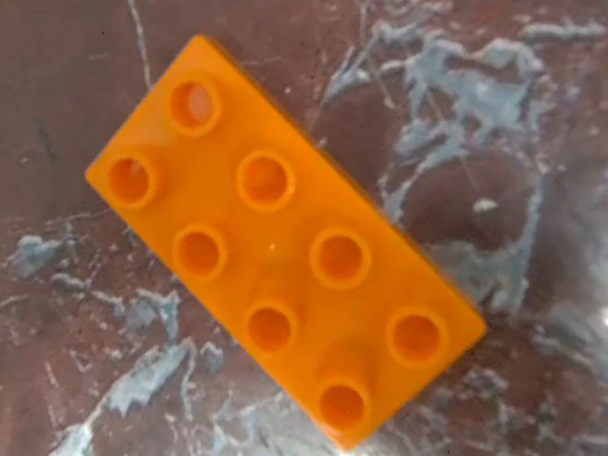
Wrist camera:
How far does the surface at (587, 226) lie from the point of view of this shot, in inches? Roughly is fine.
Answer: 4
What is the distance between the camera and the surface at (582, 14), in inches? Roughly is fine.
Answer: 4
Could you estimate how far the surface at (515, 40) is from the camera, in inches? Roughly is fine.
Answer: 4
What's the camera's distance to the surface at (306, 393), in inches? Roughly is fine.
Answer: 4
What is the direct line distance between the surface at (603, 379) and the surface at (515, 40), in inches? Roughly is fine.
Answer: 2
